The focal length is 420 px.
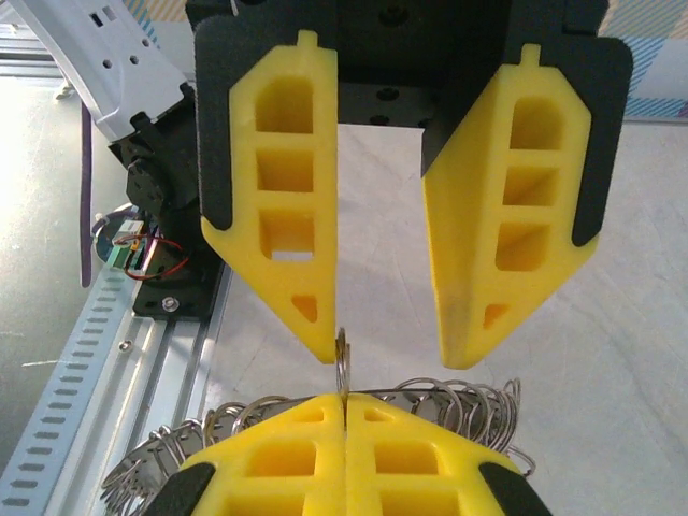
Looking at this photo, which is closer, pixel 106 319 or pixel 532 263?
pixel 532 263

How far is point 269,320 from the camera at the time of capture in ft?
1.232

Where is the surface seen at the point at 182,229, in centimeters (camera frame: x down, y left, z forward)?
(-2.7, 14.2, 38.1)

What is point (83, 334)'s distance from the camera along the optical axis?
36.5 centimetres

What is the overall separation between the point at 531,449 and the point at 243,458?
1.026 ft

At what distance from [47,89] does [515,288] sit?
2.388ft

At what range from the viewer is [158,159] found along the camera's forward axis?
12.15 inches

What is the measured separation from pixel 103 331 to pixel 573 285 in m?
0.434

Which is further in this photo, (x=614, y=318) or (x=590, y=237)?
(x=614, y=318)

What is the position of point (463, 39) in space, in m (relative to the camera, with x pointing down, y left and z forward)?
(-0.053, -0.030, 0.101)

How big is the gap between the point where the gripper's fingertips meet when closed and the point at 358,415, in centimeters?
1.5

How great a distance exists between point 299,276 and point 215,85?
0.039 meters

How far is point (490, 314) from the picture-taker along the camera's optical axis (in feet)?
0.296

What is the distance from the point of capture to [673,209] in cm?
46.6

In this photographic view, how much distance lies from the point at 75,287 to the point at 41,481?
0.168 metres

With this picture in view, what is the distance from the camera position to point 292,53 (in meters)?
0.077

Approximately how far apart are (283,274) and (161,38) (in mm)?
630

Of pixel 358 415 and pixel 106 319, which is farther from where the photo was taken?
pixel 106 319

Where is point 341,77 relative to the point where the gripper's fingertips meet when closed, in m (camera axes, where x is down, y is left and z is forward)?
(-0.084, 0.001, 0.022)

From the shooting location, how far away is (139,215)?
441 millimetres

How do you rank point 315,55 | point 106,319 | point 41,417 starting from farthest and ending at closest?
point 106,319 > point 41,417 > point 315,55

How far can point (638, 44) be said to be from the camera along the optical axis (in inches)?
22.41

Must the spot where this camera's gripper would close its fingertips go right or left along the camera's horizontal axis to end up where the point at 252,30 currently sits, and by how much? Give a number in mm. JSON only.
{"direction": "left", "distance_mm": 17}

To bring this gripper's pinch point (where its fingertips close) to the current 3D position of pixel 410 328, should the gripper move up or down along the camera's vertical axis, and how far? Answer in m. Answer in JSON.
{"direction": "down", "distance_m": 0.026}

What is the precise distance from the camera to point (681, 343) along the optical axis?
0.366m

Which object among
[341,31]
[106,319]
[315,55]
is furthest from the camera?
[106,319]

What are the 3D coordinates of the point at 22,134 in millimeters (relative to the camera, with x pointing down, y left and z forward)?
(-160, 406, 536)
